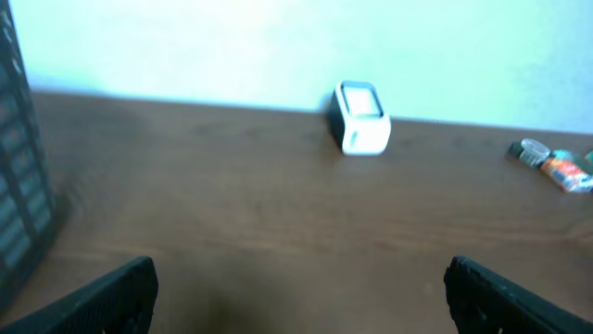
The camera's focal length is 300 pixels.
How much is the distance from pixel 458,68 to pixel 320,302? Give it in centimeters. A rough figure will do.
Close to 58 centimeters.
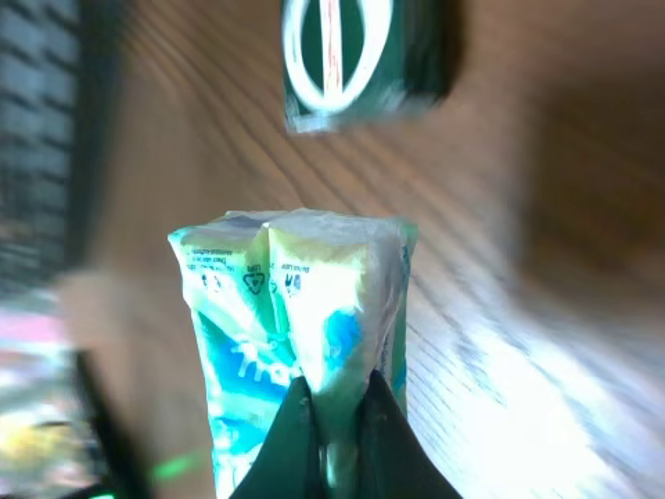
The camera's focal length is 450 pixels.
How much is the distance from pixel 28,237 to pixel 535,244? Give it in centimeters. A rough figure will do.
Close to 45 centimeters.
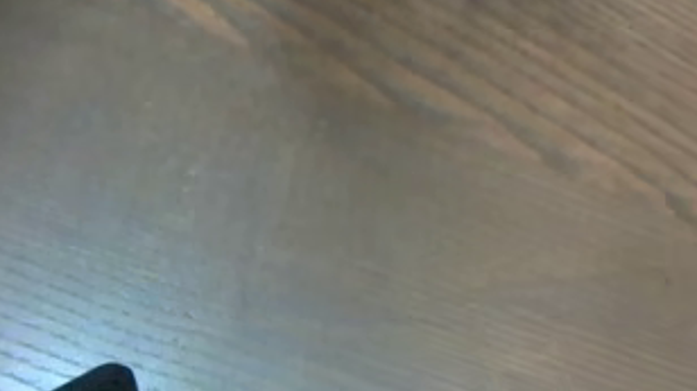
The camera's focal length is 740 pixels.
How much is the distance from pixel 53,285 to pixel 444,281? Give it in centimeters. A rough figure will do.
Close to 18 centimeters.
